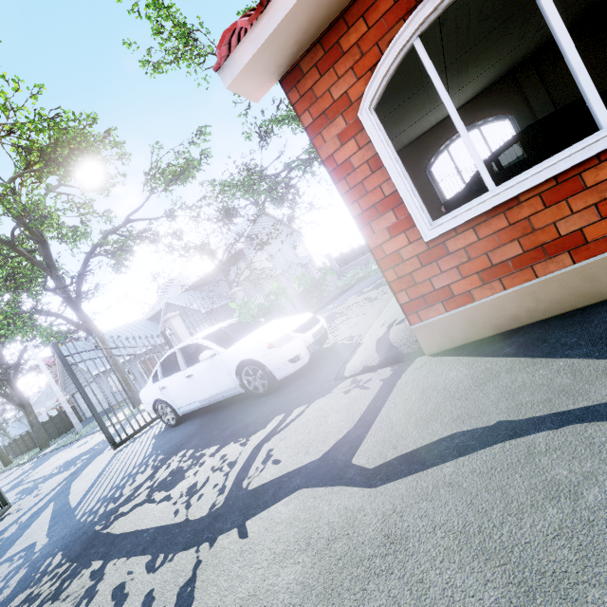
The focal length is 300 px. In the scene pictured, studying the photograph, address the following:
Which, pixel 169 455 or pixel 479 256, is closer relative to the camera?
pixel 479 256

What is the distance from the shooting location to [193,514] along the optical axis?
2.56 meters

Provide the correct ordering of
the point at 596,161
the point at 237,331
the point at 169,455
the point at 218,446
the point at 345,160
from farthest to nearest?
1. the point at 237,331
2. the point at 169,455
3. the point at 218,446
4. the point at 345,160
5. the point at 596,161

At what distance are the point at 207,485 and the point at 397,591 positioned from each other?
2.29m

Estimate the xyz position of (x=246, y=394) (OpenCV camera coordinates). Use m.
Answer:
(-1.09, 1.73, 5.78)

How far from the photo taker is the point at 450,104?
2.46 meters

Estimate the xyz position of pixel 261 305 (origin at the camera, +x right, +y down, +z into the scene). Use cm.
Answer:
(-169, 9, 1216)

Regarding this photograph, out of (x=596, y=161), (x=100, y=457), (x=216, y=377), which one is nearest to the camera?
(x=596, y=161)

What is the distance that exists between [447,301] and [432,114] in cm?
558

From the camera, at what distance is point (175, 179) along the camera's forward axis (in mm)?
13023

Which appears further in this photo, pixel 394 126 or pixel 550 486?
pixel 394 126

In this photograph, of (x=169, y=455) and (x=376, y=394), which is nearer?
(x=376, y=394)

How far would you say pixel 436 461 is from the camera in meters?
1.71

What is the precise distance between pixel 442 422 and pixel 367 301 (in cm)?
705

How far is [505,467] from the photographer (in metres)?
1.45

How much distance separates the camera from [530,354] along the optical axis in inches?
87.0

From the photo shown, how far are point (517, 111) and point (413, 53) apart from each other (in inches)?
176

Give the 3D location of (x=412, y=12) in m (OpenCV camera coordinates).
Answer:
(0.85, -2.29, 2.39)

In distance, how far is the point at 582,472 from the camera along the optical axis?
4.09 feet

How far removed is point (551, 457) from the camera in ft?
4.52

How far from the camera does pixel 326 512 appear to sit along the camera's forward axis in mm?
1784

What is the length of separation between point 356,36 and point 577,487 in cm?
338

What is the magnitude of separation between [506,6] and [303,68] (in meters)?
3.31
